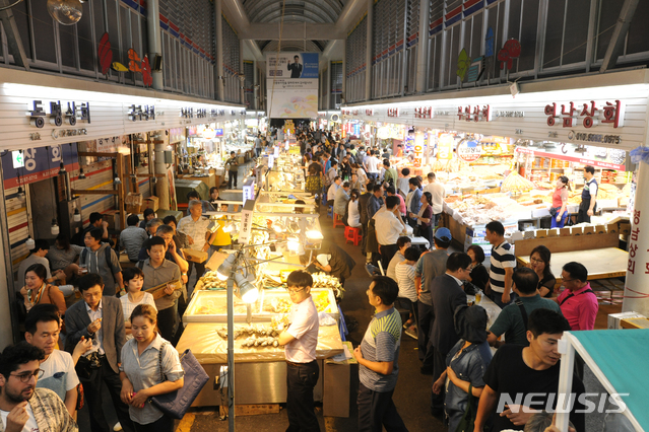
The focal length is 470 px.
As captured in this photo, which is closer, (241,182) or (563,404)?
(563,404)

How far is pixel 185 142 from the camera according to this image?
19.2 m

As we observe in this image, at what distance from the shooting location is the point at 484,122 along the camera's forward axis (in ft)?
29.3

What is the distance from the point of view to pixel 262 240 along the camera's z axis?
6684 mm

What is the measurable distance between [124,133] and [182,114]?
18.3 ft

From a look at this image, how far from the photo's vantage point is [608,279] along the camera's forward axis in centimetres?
784

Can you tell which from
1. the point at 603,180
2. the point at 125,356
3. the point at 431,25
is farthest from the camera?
the point at 431,25

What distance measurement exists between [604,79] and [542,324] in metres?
3.23

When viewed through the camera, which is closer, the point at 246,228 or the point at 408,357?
the point at 246,228

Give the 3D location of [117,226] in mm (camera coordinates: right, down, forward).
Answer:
(-4899, 252, 11156)

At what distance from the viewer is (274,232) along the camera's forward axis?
21.1 ft

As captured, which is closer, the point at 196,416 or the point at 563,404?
the point at 563,404

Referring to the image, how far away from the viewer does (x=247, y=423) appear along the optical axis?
4.97 meters

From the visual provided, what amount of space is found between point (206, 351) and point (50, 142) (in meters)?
3.51

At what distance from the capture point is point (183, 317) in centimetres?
562

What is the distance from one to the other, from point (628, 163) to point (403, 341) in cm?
357

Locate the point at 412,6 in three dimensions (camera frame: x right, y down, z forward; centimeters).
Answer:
(279, -663, 1491)

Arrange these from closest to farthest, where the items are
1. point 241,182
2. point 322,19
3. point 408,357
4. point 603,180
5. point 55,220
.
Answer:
point 408,357
point 55,220
point 603,180
point 241,182
point 322,19

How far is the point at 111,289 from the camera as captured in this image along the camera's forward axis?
5754mm

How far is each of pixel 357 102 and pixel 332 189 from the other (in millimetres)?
13789

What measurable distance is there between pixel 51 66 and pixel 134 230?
2552mm

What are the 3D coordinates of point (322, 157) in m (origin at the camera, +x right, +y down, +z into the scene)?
(-0.08, -2.18, 17.62)

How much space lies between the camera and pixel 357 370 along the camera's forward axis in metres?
5.86
